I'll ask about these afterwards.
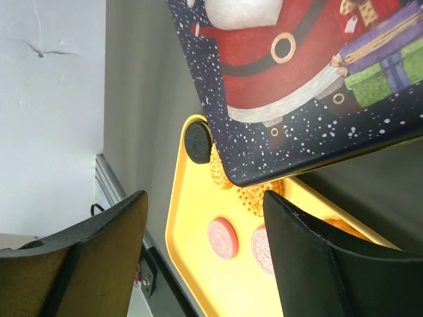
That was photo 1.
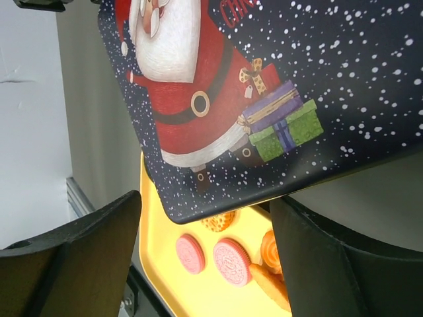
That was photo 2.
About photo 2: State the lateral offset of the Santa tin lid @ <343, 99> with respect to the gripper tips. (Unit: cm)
5.0 cm to the right
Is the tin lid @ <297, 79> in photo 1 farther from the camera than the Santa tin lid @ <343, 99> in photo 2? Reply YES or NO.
YES
